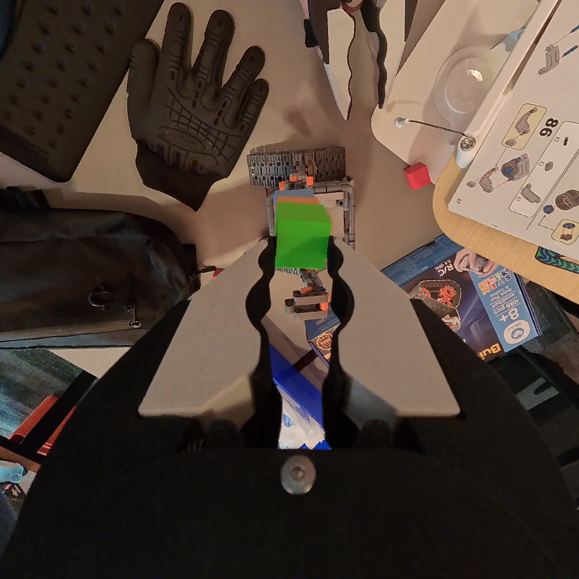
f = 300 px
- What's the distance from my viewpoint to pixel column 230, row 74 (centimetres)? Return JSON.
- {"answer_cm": 35.1}
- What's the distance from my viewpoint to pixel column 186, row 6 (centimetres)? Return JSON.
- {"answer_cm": 31.0}
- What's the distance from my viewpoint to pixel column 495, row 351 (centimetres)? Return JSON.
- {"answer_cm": 49.3}
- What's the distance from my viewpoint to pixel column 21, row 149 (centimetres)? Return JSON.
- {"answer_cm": 36.5}
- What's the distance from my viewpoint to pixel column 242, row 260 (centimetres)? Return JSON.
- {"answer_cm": 11.2}
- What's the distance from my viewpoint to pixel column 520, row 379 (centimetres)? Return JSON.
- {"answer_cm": 124.2}
